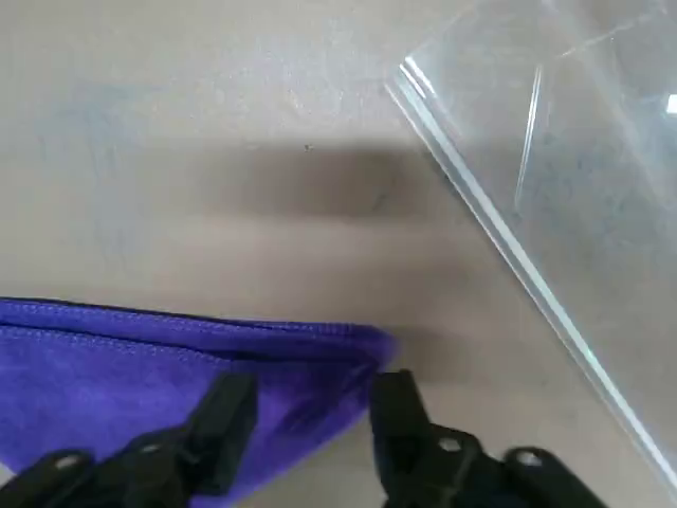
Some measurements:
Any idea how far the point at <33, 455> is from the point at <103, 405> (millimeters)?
53 mm
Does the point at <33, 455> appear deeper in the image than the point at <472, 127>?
Yes
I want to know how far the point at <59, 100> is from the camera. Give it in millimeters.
169 mm
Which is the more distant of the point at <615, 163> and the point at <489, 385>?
The point at <489, 385>
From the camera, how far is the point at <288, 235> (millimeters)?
183 mm
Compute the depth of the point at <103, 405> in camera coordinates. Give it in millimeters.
208 mm
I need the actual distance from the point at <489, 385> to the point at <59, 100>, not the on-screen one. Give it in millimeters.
233 mm
